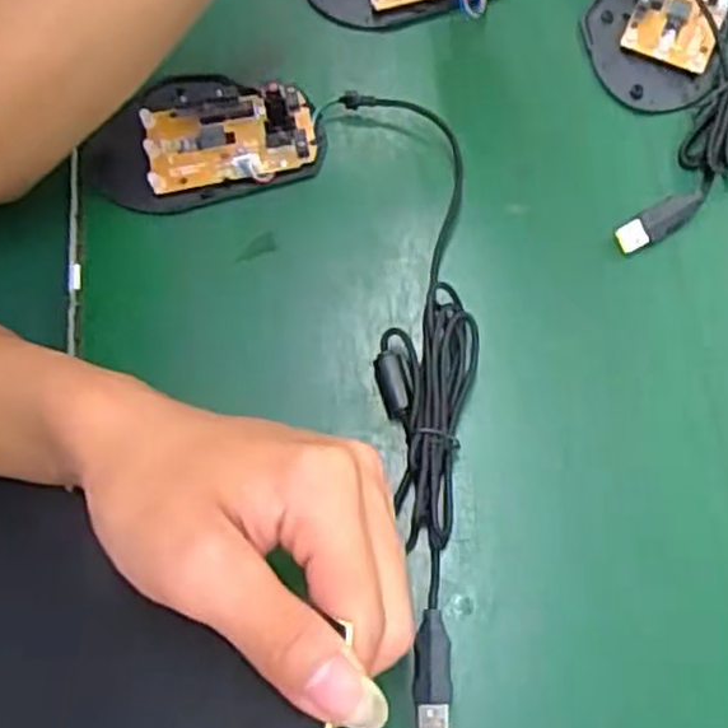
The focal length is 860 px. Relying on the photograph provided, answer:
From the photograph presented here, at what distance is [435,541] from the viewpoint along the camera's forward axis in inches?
13.68

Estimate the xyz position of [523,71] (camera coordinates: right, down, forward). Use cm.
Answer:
(8.3, -15.2, 44.0)

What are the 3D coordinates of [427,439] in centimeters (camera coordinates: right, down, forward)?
(2.6, 3.1, 35.7)

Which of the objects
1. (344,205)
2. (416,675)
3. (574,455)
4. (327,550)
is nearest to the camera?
(327,550)

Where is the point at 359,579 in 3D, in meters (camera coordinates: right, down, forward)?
(-0.001, 0.060, 0.242)

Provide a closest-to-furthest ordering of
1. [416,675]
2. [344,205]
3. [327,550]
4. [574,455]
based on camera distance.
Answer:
1. [327,550]
2. [416,675]
3. [574,455]
4. [344,205]

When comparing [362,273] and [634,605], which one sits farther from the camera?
[362,273]

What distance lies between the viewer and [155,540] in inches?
9.55

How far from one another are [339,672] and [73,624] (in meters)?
0.157

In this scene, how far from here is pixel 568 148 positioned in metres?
0.424

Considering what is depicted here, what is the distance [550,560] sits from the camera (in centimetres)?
36.0

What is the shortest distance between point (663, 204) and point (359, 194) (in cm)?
14.6

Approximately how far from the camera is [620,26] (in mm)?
442

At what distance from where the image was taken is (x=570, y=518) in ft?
1.205

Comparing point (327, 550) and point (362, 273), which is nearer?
point (327, 550)

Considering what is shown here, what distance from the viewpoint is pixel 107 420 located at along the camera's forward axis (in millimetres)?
278

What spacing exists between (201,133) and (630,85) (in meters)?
0.219

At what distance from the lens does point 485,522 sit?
364 millimetres

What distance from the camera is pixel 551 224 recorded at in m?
0.410

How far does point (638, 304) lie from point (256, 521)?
0.233 meters

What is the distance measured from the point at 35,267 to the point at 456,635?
25.2 cm

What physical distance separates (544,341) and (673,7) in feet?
0.647

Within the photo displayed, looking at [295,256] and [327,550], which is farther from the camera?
[295,256]
